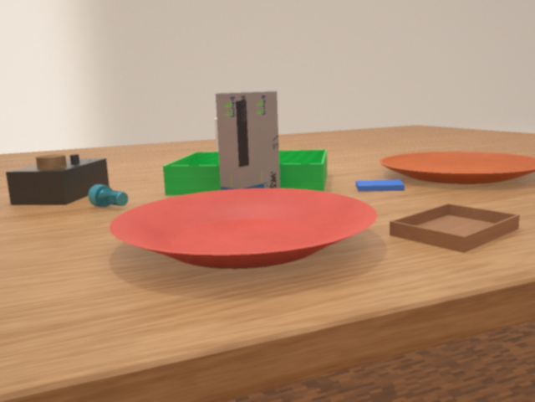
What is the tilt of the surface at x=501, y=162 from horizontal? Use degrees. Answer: 25
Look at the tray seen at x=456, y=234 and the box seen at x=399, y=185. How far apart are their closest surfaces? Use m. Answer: 0.123
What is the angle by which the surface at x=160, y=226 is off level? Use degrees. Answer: 26
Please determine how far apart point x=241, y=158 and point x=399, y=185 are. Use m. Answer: 0.198
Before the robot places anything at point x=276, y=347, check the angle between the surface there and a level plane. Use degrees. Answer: 90
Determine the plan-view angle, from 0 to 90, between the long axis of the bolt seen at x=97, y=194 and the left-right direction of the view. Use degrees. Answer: 36
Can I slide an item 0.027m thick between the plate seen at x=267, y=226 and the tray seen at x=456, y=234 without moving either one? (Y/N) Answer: N
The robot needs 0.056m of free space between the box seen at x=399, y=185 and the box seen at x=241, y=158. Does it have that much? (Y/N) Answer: Y
